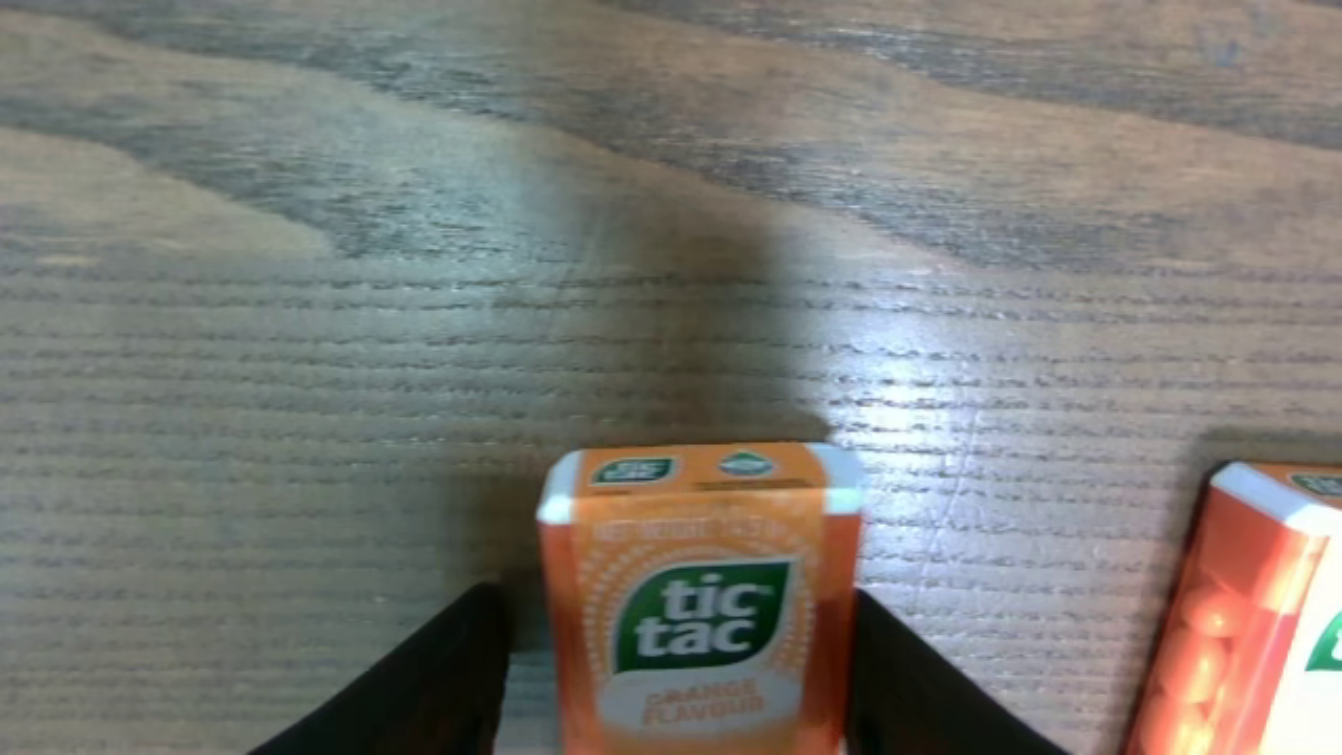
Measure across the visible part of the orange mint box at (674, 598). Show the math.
Actual size ≈ 3.6 cm
Opposite edges: (548, 598), (852, 598)
Size in the image = 852 − 548 = 304 px
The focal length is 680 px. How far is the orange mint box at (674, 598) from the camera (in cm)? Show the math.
Depth = focal length × actual size ÷ size in the image = 680 × 3.6 ÷ 304 = 8.1 cm
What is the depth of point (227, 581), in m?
0.10
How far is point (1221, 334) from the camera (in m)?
0.09
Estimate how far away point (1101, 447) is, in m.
0.09
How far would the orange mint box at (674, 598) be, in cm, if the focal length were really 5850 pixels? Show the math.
Depth = focal length × actual size ÷ size in the image = 5850 × 3.6 ÷ 304 = 69.3 cm
